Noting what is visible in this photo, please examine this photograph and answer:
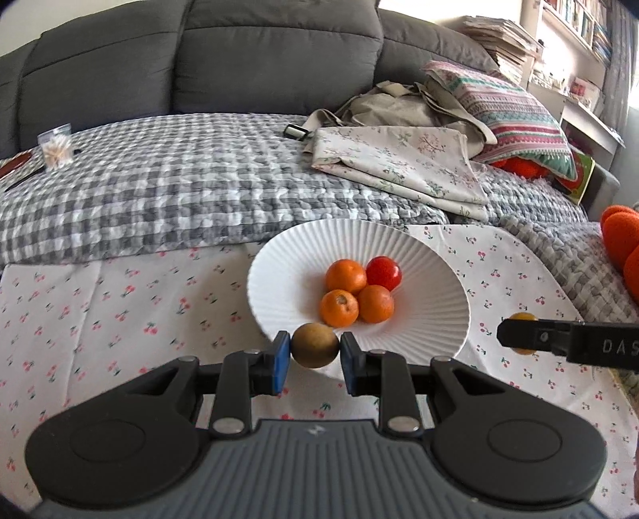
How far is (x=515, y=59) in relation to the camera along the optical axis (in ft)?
2.604

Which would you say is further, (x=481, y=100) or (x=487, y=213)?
(x=481, y=100)

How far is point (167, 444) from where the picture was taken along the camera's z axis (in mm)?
49

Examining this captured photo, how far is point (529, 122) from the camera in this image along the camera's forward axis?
1.662ft

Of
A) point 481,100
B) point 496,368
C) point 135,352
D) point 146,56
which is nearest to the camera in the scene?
point 135,352

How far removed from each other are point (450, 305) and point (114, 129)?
795 millimetres

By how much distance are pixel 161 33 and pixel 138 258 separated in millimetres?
743

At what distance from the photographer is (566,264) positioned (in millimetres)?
336

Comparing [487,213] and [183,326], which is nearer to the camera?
[183,326]

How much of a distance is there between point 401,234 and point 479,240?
15.5cm

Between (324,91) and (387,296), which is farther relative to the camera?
(324,91)

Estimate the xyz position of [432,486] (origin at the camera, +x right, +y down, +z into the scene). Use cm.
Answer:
(2.2, 4.0, 4.1)

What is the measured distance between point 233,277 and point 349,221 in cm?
15.3

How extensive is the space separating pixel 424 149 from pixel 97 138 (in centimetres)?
74.0

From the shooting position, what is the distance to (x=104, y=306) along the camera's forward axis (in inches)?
10.44

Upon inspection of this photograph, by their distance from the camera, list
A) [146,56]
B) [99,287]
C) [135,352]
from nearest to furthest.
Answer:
[135,352], [99,287], [146,56]

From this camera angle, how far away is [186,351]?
9.63 inches

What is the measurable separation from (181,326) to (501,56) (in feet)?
4.522

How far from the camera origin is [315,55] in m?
0.670

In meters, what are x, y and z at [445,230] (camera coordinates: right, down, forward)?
(0.190, -0.055, 0.403)

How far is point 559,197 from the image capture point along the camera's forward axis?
0.582 metres

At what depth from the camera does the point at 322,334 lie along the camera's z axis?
0.145m

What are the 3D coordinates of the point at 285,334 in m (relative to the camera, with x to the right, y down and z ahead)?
(-0.015, 0.032, 0.141)
